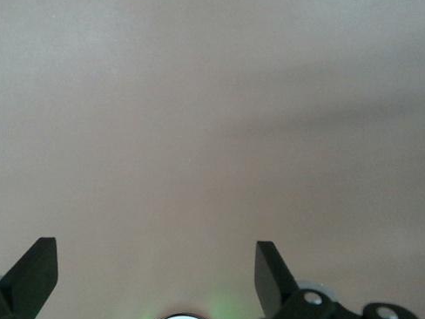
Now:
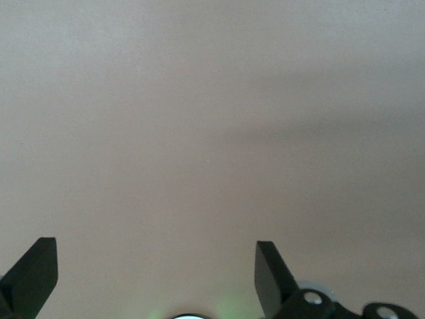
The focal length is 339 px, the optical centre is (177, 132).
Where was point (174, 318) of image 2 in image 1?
[167, 318]
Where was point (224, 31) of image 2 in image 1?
[197, 29]
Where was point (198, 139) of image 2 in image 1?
[178, 138]
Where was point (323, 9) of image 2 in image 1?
[295, 1]
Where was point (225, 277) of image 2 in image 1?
[215, 275]
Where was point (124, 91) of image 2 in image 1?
[102, 95]
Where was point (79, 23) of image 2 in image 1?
[52, 29]
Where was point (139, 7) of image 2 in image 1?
[111, 10]
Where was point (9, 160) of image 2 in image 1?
out of view
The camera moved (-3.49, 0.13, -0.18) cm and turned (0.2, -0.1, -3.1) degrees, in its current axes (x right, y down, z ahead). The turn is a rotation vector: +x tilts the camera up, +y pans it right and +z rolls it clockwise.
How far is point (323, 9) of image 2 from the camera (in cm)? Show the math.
Same point in image 1: (295, 1)
Lens distortion: small
Corrected for the turn = (295, 1) rotated by (-0.2, 0.1, 3.1) degrees = (302, 9)
Shift in x = 302 - 323 = -21 px
Pixels from centre = 302 - 177 = 125 px
Depth = (focal length · move right - pixels from centre · move ahead) / shift = (339 · (-3.49) - 125 · (-0.18)) / (-21) = (-1183.11 - (-22.5)) / (-21) = -1160.61 / (-21) = 55.3 cm
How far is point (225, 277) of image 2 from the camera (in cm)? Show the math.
Same point in image 1: (215, 275)
Lens distortion: small
Corrected for the turn = (215, 275) rotated by (-0.2, 0.1, 3.1) degrees = (208, 278)
Shift in x = 208 - 225 = -17 px
Pixels from centre = 208 - 177 = 31 px
Depth = (focal length · move right - pixels from centre · move ahead) / shift = (339 · (-3.49) - 31 · (-0.18)) / (-17) = (-1183.11 - (-5.58)) / (-17) = -1177.53 / (-17) = 69.3 cm
